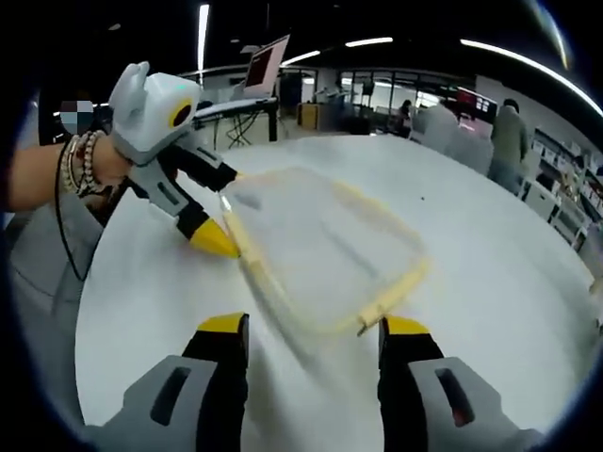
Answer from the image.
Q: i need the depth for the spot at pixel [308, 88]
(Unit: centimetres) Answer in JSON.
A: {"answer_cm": 490.4}
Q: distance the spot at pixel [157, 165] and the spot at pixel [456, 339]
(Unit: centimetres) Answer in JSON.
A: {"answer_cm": 31.8}
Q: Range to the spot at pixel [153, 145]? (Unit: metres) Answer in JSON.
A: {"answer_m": 0.116}
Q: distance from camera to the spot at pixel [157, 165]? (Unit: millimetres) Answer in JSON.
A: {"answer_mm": 135}
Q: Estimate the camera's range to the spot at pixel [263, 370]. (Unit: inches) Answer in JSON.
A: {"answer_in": 4.6}
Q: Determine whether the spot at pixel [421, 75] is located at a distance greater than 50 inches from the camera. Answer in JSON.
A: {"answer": true}
